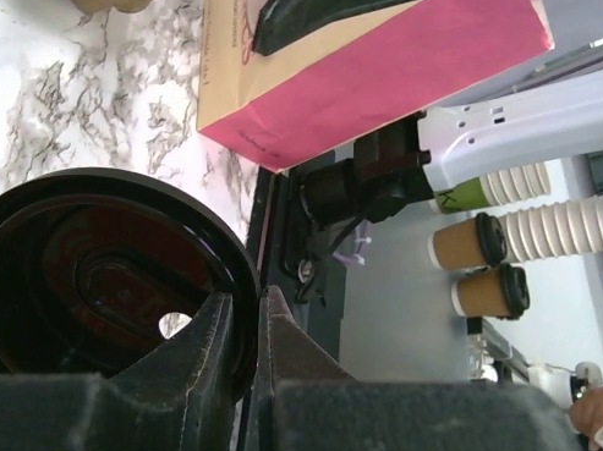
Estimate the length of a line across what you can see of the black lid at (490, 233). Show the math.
Actual size ≈ 7.9 cm
Opposite edges: (485, 213), (498, 264)
Size in pixels = √((498 - 485)² + (264 - 213)²) = 53 px
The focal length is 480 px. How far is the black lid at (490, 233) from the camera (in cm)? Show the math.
Depth = focal length · actual size / size in pixels = 480 · 7.9 / 53 = 71.5 cm
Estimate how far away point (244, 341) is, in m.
0.139
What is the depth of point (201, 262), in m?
0.147
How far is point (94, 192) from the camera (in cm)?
13.1
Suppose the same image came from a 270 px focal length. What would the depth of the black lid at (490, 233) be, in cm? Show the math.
Depth = focal length · actual size / size in pixels = 270 · 7.9 / 53 = 40.2 cm
